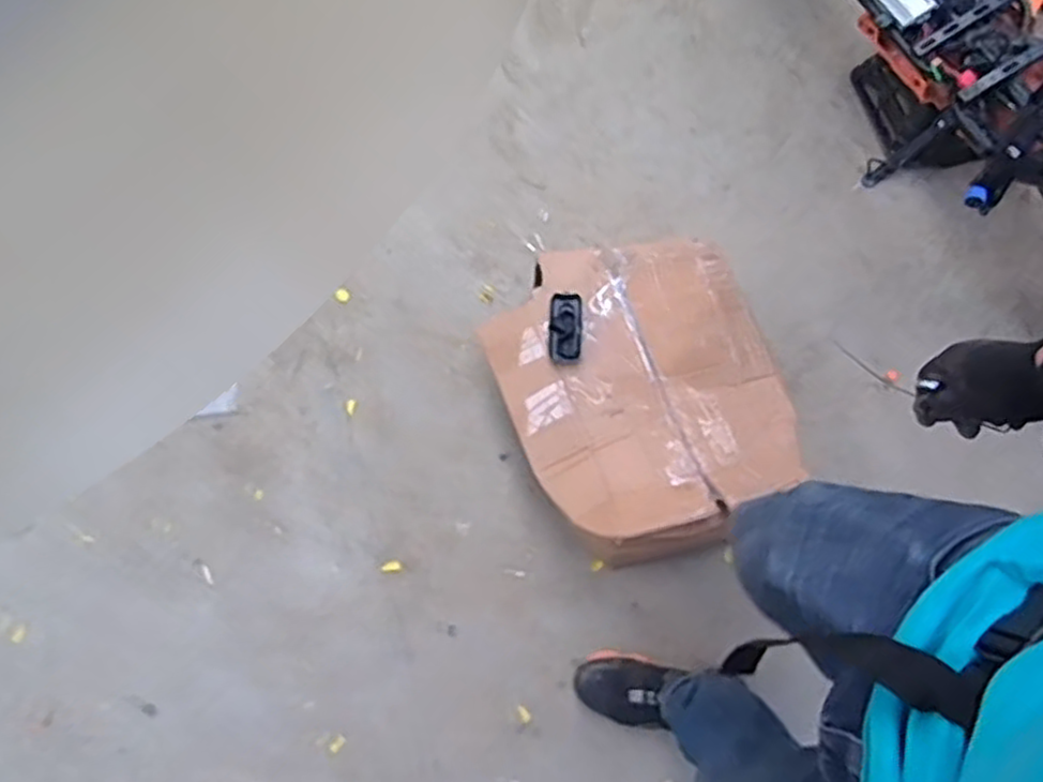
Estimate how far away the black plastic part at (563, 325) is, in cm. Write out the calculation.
Endpoints: (564, 293), (564, 364)
Real span ≈ 11.0 cm
Span in the image = 364 − 293 = 71 px
Focal length ≈ 760 px
Distance from the camera = focal length × real span / span in the image = 760 × 11.0 / 71 = 117.7 cm
